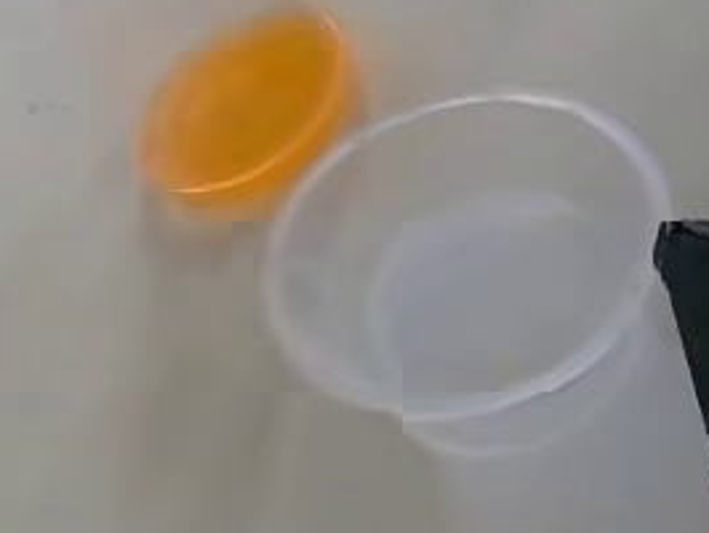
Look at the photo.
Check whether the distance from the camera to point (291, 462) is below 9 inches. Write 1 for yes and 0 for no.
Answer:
0
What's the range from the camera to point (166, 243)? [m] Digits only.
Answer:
0.40
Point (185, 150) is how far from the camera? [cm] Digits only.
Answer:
41
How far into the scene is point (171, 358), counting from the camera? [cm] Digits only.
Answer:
36
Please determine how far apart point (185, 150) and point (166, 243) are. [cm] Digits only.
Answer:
4
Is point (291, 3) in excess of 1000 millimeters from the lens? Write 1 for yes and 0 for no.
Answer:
0
